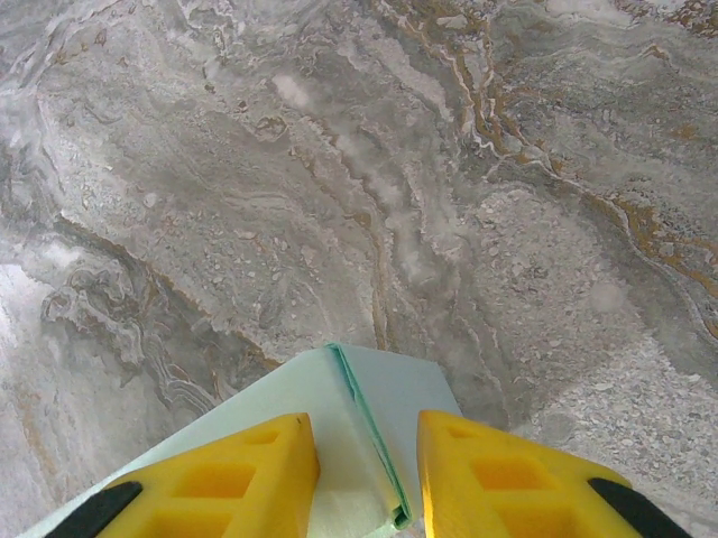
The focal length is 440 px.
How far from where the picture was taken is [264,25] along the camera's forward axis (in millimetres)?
279

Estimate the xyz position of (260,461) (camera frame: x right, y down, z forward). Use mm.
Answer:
(-16, 31, 71)

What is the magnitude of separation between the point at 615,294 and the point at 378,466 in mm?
128

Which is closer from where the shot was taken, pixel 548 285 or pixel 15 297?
pixel 548 285

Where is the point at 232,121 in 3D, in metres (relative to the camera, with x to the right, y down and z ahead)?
(-0.079, -0.092, 0.270)

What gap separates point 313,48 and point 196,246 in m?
0.136

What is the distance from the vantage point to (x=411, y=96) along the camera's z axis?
8.91 inches

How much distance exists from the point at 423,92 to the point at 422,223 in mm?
71

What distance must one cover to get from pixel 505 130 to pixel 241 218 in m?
0.147

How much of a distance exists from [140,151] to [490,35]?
23.1 cm

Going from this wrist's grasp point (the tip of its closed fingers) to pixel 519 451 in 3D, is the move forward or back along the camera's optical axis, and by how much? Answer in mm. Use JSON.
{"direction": "back", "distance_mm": 21}

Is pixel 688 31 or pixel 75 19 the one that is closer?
pixel 688 31

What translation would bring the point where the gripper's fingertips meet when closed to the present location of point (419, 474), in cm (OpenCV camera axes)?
(1.1, 0.9, 0.0)

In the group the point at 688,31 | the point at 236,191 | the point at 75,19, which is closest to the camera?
the point at 688,31

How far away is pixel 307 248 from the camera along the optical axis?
22.9cm

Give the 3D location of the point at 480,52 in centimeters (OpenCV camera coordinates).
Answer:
(6.0, -10.9, 21.7)

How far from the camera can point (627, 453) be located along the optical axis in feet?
0.519

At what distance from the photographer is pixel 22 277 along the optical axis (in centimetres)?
31.2

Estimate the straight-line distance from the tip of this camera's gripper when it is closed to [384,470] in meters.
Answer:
0.009

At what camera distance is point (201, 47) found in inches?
11.69

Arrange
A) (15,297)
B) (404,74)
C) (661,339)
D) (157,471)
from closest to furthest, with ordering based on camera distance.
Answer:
(157,471), (661,339), (404,74), (15,297)

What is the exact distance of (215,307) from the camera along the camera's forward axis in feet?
0.794

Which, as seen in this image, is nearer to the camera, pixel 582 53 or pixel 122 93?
pixel 582 53

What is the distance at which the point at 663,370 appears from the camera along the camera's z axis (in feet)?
0.525

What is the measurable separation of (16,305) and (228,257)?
18.3 centimetres

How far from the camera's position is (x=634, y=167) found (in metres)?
0.179

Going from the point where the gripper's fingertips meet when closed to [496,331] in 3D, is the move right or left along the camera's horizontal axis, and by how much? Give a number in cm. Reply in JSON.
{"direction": "right", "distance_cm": 5.6}
